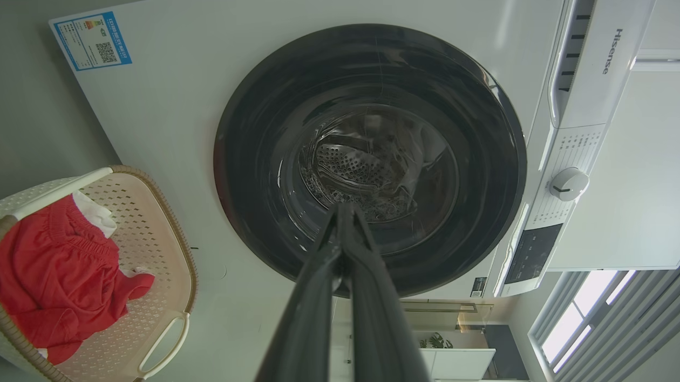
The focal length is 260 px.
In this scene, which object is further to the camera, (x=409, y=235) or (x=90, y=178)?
(x=409, y=235)

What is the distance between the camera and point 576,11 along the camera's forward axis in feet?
0.993

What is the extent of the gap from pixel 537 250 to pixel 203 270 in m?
0.739

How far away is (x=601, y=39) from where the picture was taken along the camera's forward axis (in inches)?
12.40

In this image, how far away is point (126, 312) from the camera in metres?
0.455

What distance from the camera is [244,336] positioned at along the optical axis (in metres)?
0.945

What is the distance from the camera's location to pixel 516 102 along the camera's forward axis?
1.143 feet

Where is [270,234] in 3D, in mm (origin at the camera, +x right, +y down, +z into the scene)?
(-129, 81, 487)

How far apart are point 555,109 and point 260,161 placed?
0.437m

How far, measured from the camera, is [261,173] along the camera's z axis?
442mm

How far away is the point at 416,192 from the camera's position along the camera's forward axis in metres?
0.476

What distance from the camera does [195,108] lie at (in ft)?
1.390

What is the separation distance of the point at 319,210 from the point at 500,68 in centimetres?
37.6

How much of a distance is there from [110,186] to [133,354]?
0.899ft

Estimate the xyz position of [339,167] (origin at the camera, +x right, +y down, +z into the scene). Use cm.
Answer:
(-0.1, -4.3, 50.2)

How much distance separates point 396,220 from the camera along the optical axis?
51.8 cm

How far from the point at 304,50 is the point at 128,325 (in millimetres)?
541

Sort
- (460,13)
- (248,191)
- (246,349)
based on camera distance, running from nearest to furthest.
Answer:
(460,13)
(248,191)
(246,349)

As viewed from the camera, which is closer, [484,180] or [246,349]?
[484,180]

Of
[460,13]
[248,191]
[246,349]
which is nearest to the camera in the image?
[460,13]

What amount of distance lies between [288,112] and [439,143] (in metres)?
0.232

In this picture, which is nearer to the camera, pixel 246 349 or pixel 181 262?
pixel 181 262

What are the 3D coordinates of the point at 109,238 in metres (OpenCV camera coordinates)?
(-0.375, 0.077, 0.414)
